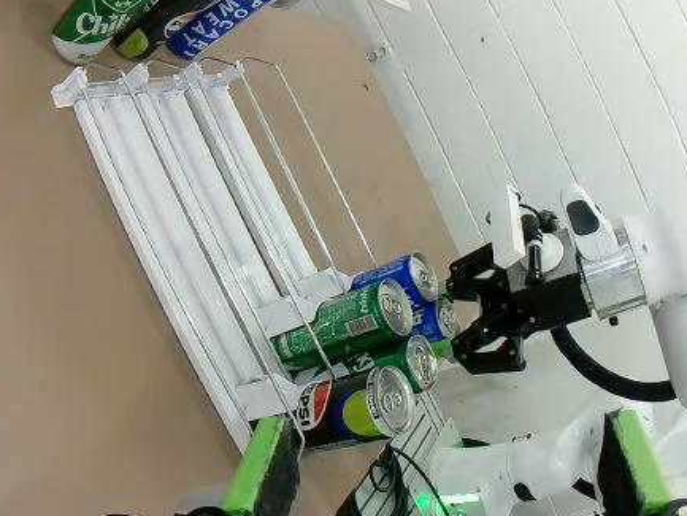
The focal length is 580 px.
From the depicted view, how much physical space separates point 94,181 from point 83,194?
0.75 inches

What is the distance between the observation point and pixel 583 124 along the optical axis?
5.364ft

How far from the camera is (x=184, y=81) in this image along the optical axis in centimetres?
55.7

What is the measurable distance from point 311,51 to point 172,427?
628 mm

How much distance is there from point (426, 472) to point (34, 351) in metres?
0.745

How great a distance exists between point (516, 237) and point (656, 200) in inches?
55.09

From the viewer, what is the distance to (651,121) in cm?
153.0

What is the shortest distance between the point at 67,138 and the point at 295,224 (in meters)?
0.293

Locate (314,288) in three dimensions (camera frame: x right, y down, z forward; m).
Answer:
(-0.030, 0.032, 0.608)

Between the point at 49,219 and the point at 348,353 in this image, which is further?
the point at 348,353

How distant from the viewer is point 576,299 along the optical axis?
482mm

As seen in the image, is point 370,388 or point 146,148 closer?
point 370,388

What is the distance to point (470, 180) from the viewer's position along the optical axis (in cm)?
187.6

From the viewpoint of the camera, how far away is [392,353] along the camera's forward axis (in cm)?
48.3

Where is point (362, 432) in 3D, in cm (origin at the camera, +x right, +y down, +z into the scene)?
(1.4, 13.0, 41.5)

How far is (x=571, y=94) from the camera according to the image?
1.624 meters

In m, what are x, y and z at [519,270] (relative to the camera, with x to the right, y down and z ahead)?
(0.158, 0.012, 0.501)

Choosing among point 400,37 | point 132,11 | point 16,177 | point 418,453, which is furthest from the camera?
point 400,37

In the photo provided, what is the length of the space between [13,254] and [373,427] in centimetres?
28.9

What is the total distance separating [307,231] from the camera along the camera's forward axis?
678mm

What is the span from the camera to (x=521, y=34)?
64.81 inches

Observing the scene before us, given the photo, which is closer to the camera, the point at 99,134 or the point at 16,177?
the point at 16,177

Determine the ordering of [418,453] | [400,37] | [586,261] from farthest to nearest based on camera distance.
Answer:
[400,37]
[418,453]
[586,261]
